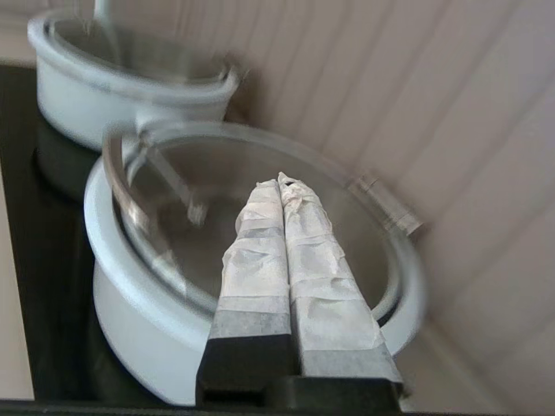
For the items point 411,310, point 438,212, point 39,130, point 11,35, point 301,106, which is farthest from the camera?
point 11,35

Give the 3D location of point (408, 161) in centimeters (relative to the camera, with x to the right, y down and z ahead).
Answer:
(17.4, -6.2, 51.3)

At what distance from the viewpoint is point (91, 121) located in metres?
0.530

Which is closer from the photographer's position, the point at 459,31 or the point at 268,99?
the point at 459,31

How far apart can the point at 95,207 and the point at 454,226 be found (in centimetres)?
40.6

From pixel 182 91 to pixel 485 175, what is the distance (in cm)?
41.8

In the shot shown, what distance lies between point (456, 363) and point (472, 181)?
0.738 feet

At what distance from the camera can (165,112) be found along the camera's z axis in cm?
53.0

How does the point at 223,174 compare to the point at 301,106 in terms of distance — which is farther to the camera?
the point at 301,106

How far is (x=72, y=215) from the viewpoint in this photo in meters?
0.448

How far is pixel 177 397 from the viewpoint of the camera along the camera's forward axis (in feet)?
0.969

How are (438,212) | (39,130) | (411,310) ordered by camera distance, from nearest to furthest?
(411,310)
(438,212)
(39,130)

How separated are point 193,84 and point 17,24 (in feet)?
1.517

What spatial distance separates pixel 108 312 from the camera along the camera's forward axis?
0.315 meters

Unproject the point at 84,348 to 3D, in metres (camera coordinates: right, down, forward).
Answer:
(-0.176, 0.129, 0.328)

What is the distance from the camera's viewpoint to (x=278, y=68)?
70.2cm

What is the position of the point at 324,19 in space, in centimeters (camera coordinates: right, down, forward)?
(7.4, -30.4, 60.8)

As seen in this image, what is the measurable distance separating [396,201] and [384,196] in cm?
1.7

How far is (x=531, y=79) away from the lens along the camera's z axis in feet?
1.311

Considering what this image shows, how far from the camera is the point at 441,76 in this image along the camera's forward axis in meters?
0.470

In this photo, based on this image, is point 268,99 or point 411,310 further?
point 268,99

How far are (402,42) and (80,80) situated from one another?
1.444 ft

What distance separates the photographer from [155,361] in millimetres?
285
